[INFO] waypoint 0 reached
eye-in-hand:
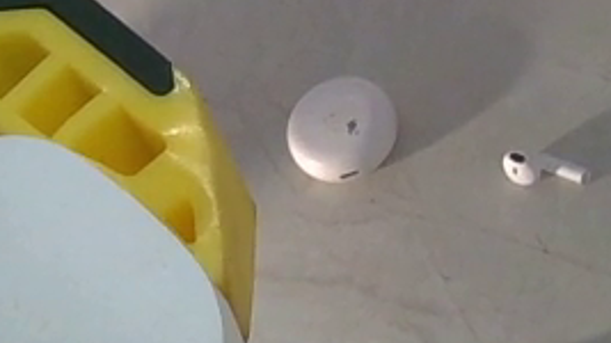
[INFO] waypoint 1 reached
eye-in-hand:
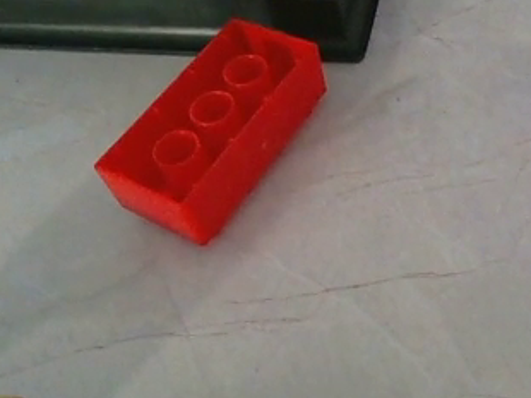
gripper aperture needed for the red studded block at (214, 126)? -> 3.7 cm.
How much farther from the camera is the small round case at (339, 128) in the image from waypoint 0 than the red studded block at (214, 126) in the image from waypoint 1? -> 20.8 cm.
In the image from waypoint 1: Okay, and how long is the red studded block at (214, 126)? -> 6.7 cm.
